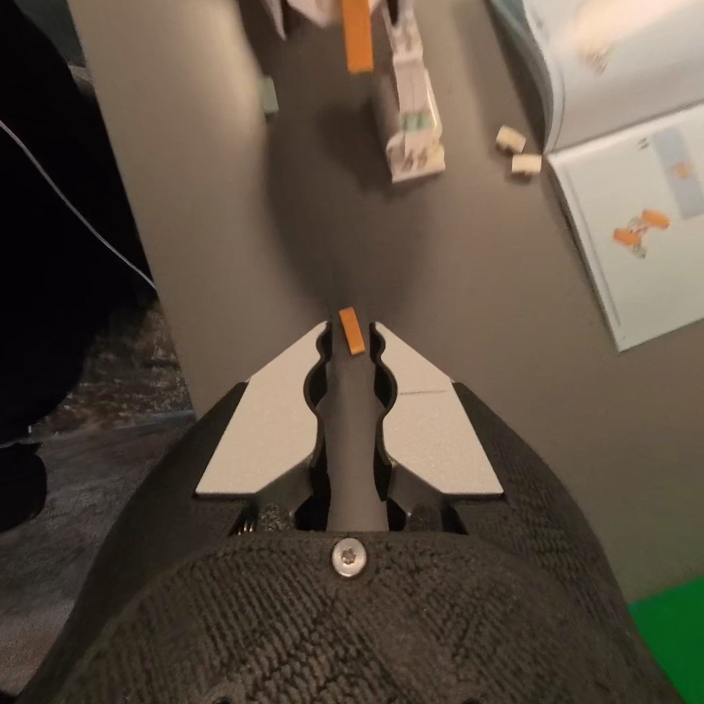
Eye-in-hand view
Query: 300 mm — is the spot at [338, 163] closer than that to the camera? Reply YES or NO.
Result: YES
Query: Depth reading at the spot at [514, 244]?
Result: Roughly 177 mm.
Query: I want to know how far the table seen at [476, 304] is from the camera.
Result: Maybe 174 mm.
